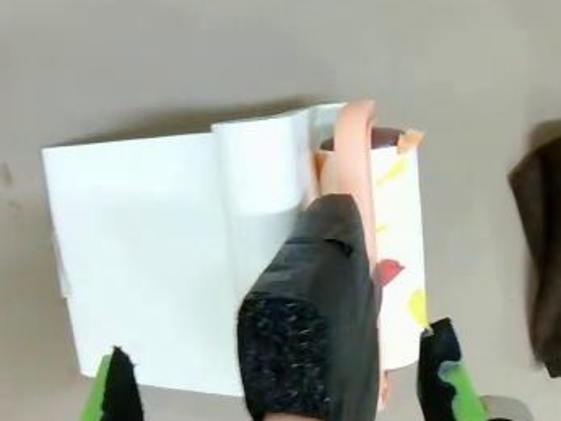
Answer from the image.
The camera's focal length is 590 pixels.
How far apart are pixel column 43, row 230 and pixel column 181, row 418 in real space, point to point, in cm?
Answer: I'd say 11.5 cm.
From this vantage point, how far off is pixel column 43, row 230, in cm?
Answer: I'd say 23.3 cm.
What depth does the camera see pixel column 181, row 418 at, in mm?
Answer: 274 mm, roughly.
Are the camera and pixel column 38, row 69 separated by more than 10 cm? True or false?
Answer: true
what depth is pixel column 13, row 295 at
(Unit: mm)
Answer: It's about 231 mm away.
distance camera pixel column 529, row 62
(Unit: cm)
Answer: The camera is 35.5 cm from pixel column 529, row 62.
